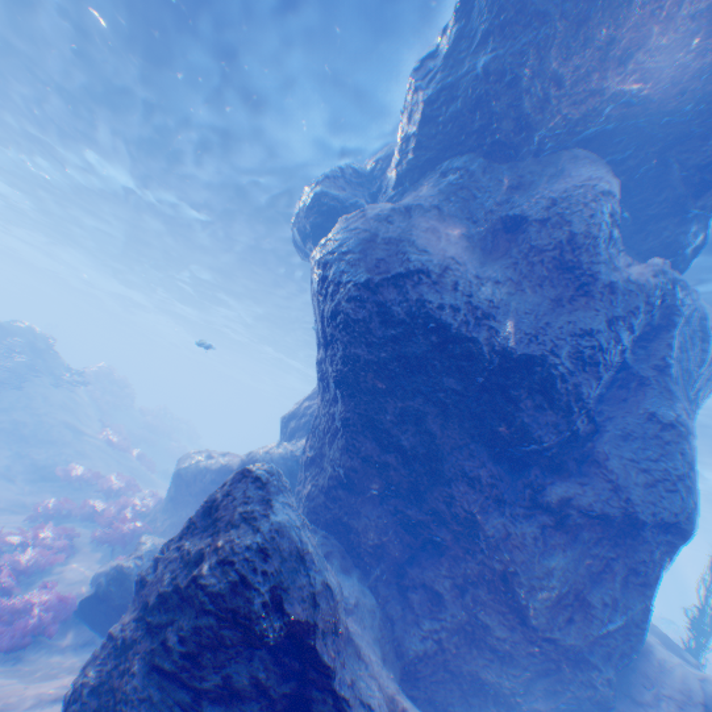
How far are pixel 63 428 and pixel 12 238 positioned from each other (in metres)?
33.8

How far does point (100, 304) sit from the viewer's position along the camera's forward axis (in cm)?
5908

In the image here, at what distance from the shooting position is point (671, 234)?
8.29m

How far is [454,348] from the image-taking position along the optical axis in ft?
21.6

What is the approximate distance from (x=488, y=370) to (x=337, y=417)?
268 cm

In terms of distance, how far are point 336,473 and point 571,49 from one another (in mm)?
7548

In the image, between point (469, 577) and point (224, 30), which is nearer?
point (469, 577)

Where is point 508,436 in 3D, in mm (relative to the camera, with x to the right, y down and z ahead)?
(2359, 1259, 6688)

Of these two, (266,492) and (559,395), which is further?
(559,395)

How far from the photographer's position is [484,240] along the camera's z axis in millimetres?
7556

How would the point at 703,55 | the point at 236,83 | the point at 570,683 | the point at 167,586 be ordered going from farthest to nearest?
1. the point at 236,83
2. the point at 570,683
3. the point at 703,55
4. the point at 167,586

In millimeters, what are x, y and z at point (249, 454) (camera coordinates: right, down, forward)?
(-2812, 2589, 10820)

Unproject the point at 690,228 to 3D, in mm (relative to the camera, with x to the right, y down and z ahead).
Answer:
(6227, -2379, 8310)

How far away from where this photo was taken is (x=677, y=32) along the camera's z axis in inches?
230

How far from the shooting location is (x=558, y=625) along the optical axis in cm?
638

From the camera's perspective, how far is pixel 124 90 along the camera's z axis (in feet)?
45.7

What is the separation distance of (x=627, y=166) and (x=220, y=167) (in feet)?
44.9

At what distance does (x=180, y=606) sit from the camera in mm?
4547

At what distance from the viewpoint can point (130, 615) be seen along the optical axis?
513cm

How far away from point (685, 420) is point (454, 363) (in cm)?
418

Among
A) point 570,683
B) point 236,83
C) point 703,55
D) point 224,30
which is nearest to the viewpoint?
point 703,55

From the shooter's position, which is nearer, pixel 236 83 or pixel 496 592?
pixel 496 592

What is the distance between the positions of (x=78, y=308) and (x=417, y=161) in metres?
82.4
